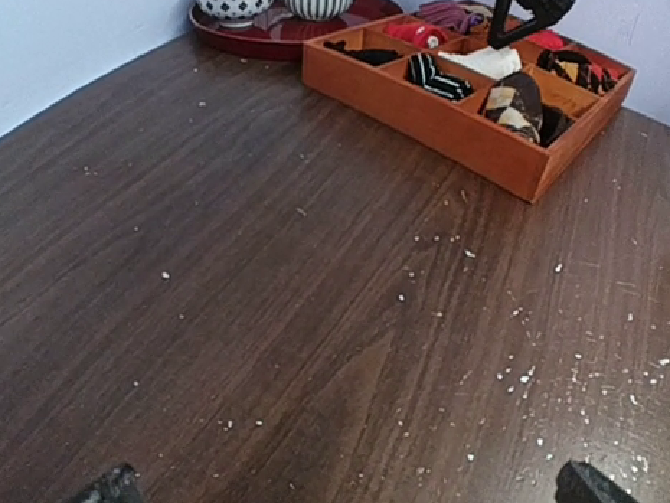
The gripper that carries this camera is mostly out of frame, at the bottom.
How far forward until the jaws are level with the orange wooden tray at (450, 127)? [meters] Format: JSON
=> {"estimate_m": 0.34}
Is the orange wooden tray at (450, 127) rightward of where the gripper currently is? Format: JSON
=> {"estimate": true}
